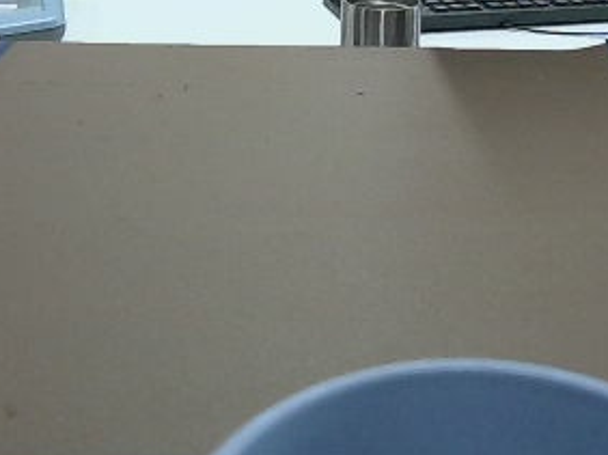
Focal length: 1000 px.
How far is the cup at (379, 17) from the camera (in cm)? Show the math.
Real size: about 5.4 cm
Opposite edges: (341, 17), (419, 17)
Size in pixels = 419 - 341 = 78 px
Depth = focal length * real size / size in pixels = 1000 * 5.4 / 78 = 69.2 cm
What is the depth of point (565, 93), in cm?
59.4
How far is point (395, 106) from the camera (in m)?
0.562
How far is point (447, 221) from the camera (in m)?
0.435
